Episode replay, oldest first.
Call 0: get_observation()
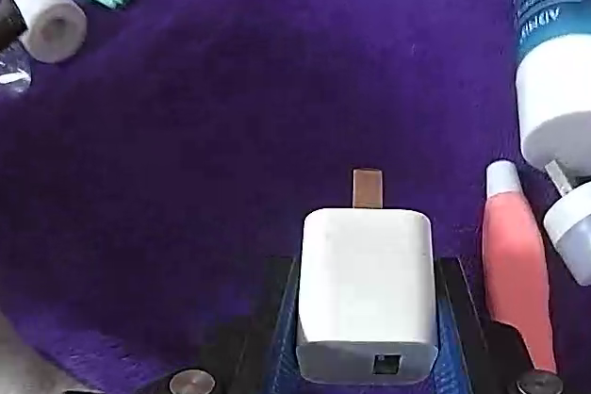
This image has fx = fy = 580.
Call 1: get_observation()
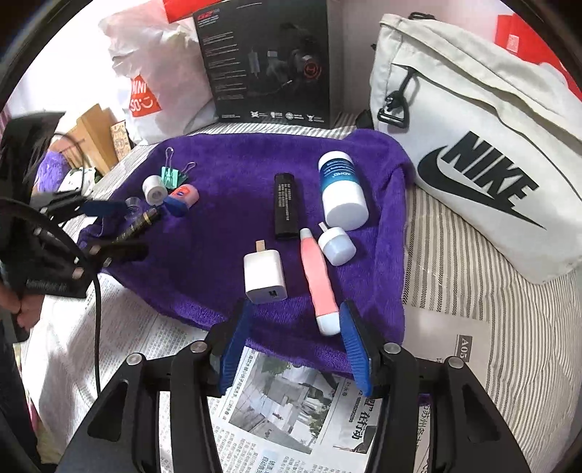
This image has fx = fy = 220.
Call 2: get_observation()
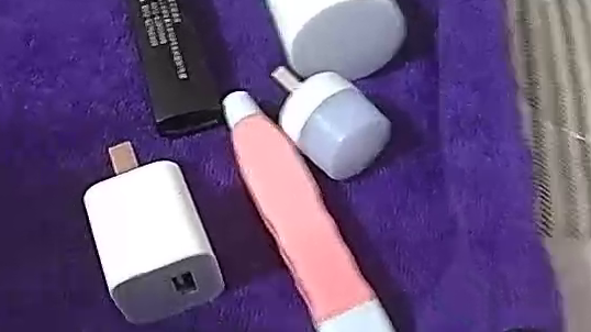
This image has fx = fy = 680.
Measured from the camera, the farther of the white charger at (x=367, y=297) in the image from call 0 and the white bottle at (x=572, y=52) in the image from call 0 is the white bottle.
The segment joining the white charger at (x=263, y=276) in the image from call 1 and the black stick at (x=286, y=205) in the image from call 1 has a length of 8 centimeters.
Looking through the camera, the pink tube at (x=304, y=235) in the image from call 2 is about 17 centimeters away.
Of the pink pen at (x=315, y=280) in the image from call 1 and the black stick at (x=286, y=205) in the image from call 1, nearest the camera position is the pink pen.
